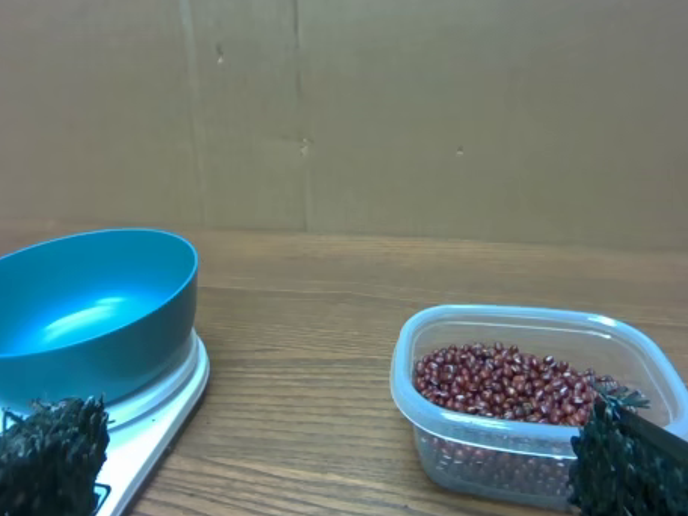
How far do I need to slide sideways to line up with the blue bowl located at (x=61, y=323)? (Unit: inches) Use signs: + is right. -9.0
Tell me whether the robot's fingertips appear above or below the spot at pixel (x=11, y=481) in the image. above
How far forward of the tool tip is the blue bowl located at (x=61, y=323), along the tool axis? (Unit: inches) 9.9
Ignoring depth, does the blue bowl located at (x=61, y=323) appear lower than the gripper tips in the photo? no
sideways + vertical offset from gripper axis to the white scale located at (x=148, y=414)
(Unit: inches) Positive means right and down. -5.2, 6.5
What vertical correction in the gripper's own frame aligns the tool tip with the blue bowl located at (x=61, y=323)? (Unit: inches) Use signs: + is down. 5.7
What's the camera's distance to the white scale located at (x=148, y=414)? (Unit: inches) 12.7
